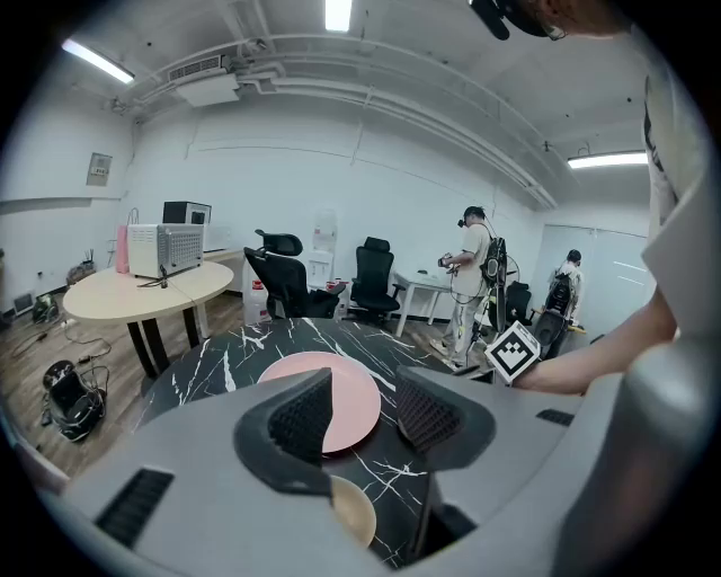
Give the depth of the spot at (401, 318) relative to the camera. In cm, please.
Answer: 195.4cm
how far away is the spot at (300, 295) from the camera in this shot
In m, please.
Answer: 1.092m
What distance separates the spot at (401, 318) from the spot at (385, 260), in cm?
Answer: 76.0cm
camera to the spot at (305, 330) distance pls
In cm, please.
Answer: 56.3cm
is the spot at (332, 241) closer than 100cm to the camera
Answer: no
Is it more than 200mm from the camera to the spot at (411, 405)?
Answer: no
